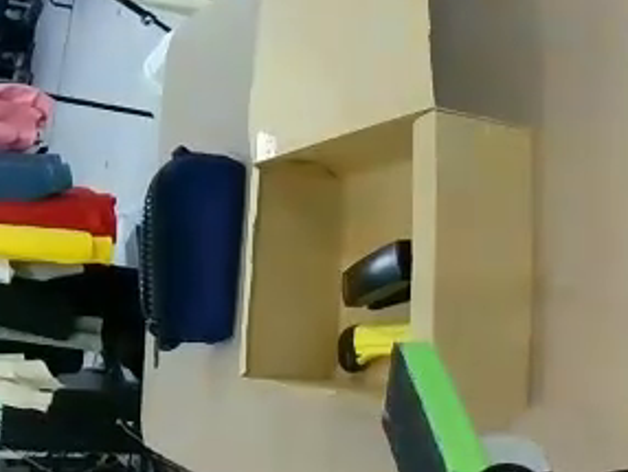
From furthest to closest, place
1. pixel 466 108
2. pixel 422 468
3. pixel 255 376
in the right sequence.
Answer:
pixel 255 376 → pixel 466 108 → pixel 422 468

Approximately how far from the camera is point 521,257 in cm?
50.0

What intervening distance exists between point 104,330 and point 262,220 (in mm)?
1529

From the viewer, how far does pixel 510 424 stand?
50.3cm

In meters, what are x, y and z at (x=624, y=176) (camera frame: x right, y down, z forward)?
(0.184, -0.030, 0.446)

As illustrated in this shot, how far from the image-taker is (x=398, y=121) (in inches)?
19.99

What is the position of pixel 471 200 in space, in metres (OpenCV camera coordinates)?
(0.096, -0.020, 0.479)

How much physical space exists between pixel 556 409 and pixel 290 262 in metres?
0.278

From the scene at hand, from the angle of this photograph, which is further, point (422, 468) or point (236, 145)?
point (236, 145)

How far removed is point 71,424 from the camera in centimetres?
272.5

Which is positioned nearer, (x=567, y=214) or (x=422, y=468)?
(x=422, y=468)

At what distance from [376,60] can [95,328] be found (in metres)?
1.681

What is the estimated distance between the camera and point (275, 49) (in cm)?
65.2

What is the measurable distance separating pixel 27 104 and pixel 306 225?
1.633m

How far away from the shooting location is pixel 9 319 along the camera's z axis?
1913 mm

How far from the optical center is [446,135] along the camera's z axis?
47.2 cm

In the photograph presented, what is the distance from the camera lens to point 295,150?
61.1cm

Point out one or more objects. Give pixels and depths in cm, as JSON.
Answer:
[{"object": "box", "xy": [484, 255], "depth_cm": 48.3}, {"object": "yellow utility knife", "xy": [372, 341], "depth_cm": 62.7}, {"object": "stapler", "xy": [376, 273], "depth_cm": 56.2}]
